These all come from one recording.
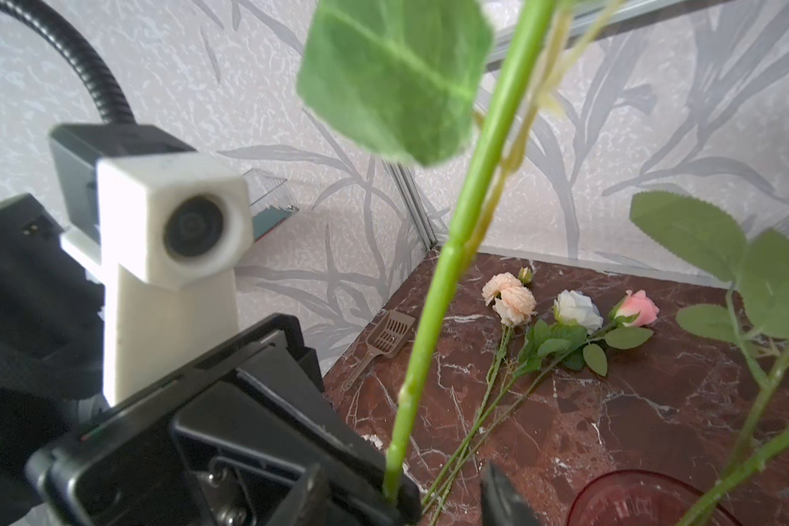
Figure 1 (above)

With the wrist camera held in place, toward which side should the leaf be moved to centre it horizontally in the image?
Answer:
Left
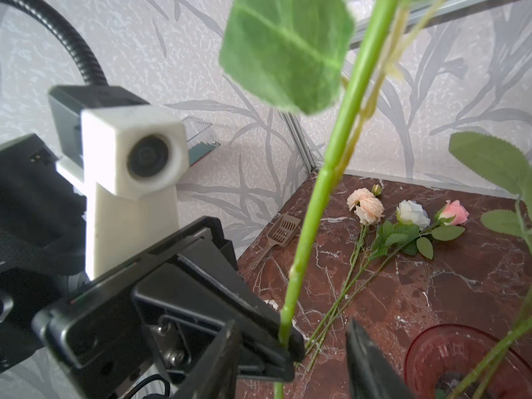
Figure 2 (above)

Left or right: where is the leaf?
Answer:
Right
